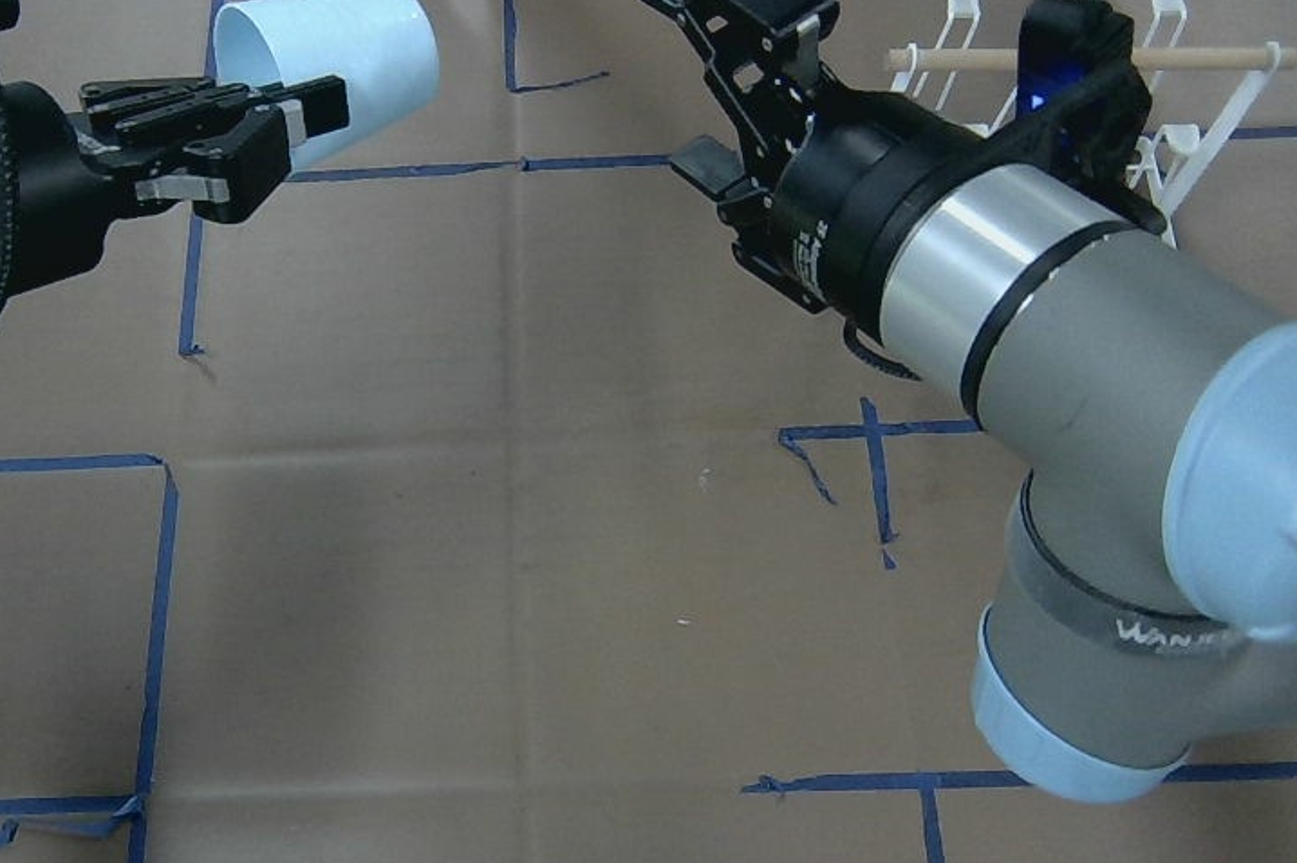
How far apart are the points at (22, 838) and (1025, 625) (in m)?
0.630
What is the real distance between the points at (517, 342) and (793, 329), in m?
0.199
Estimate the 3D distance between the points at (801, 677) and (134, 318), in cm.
54.5
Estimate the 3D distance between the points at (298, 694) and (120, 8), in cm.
62.9
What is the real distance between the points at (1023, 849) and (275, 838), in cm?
45.3
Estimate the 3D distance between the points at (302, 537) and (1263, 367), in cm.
63.6
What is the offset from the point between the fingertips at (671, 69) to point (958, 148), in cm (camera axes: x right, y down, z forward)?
7.6, 6.7, -12.9
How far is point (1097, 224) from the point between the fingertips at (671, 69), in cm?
22.0
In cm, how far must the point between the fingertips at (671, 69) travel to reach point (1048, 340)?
24.0
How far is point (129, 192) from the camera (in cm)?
47.2
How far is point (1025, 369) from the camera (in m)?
0.369
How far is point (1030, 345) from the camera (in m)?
0.367
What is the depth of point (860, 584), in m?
0.831
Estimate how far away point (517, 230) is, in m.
0.956
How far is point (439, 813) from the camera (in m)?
0.783
